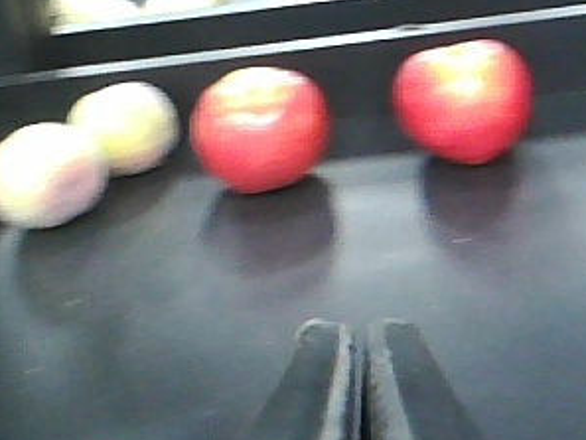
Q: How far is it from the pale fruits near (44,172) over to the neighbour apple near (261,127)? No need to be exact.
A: 16 centimeters
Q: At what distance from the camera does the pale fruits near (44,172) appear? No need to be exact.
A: 72 centimeters
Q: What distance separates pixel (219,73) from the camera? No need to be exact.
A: 84 centimeters
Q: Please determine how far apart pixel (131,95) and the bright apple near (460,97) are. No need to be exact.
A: 28 centimeters
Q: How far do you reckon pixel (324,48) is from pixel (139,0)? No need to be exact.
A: 49 centimeters
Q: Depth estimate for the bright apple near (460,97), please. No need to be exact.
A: 70 centimeters
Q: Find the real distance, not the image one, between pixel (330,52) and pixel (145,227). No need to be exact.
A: 22 centimeters
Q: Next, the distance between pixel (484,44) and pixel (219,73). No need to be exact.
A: 23 centimeters
